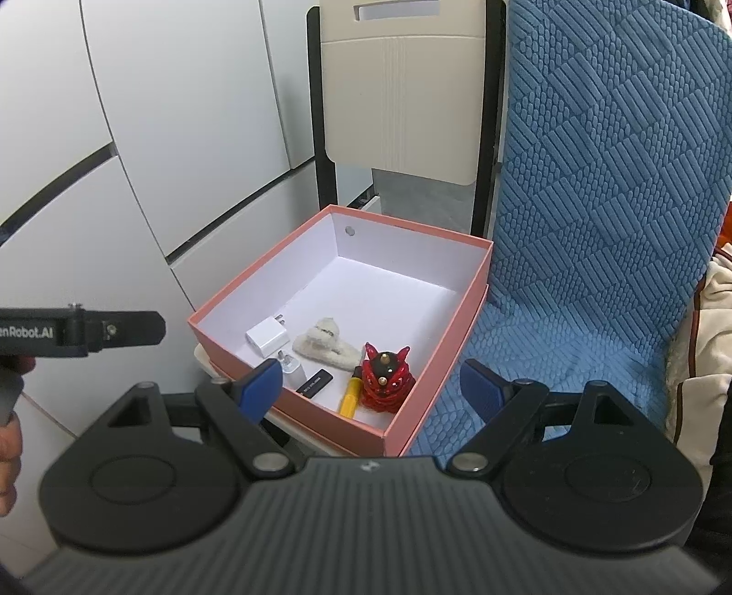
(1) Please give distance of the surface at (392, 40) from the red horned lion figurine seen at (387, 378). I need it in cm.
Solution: 48.1
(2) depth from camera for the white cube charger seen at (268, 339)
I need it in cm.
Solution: 50.5
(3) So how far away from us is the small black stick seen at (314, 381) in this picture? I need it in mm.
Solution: 465
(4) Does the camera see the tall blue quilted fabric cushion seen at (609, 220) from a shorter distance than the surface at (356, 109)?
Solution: yes
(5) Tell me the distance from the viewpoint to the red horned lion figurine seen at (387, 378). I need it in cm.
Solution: 38.8
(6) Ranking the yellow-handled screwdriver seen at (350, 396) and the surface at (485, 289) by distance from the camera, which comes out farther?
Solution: surface at (485, 289)
